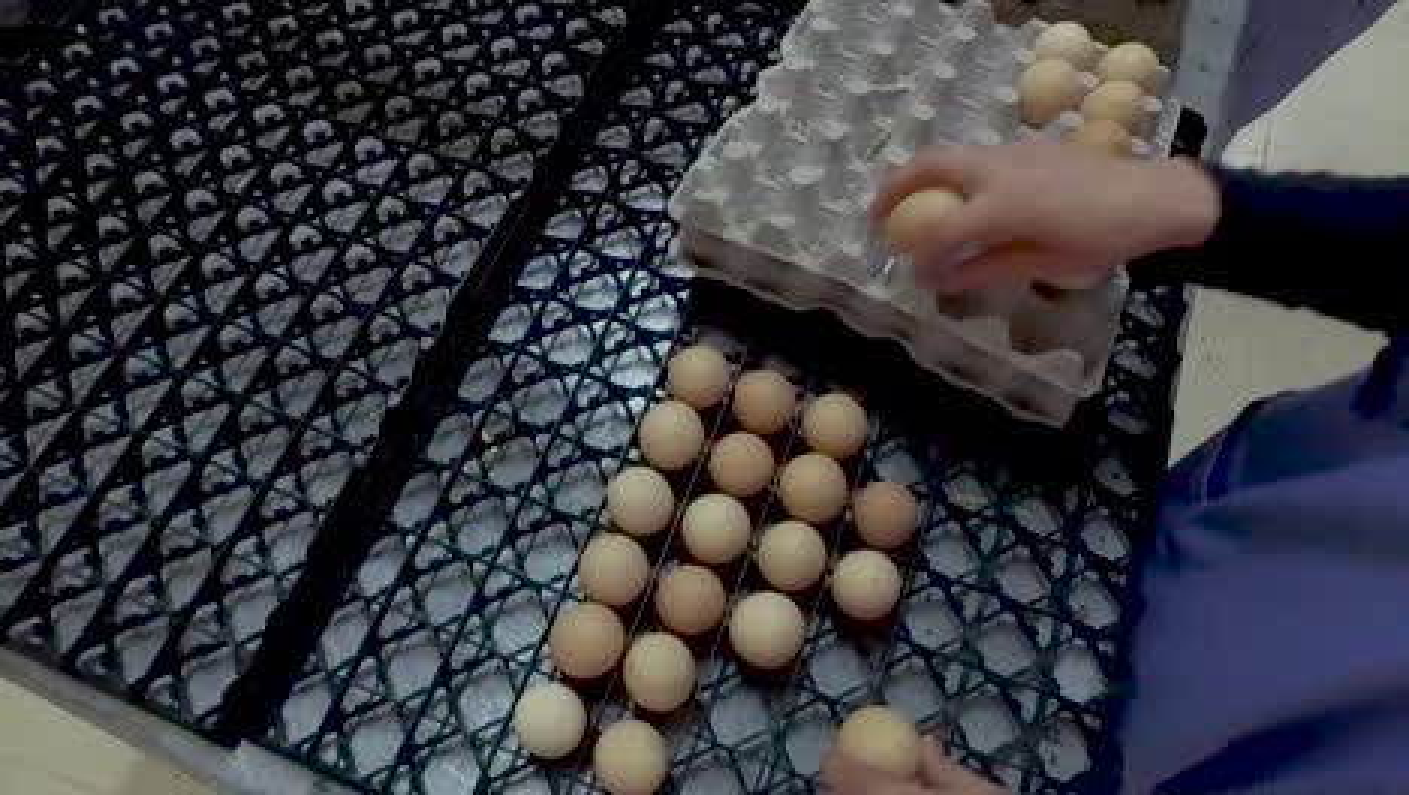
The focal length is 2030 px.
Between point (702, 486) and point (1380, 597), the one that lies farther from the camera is point (702, 486).
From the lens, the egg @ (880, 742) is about one hundred seven centimetres away.
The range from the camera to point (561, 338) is one hundred twenty-five centimetres.
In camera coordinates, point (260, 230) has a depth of one hundred twenty-six centimetres.
